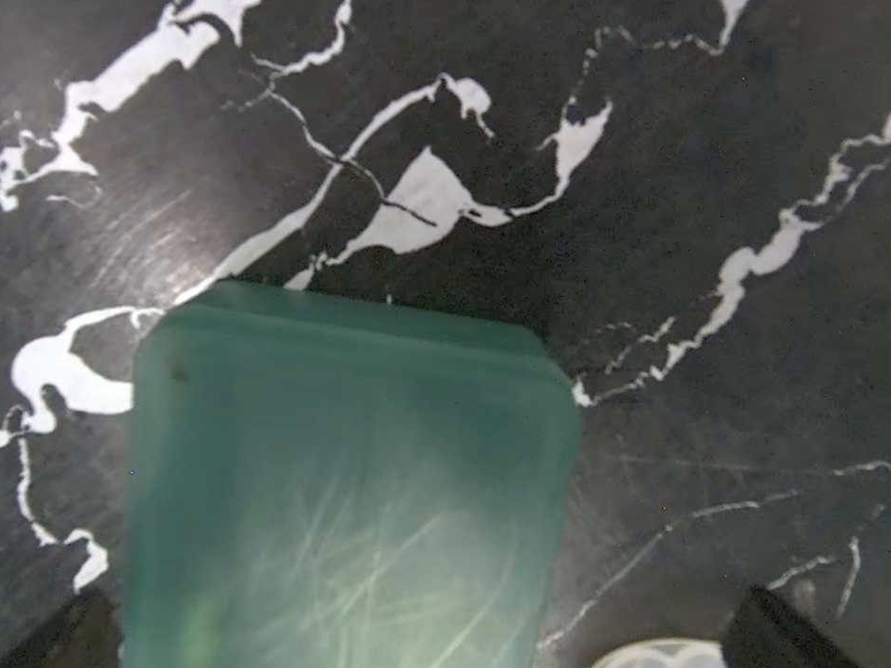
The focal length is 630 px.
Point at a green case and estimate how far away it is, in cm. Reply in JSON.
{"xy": [356, 442], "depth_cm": 9.5}
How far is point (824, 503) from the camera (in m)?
0.124
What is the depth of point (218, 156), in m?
0.112
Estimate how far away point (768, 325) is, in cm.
11.6
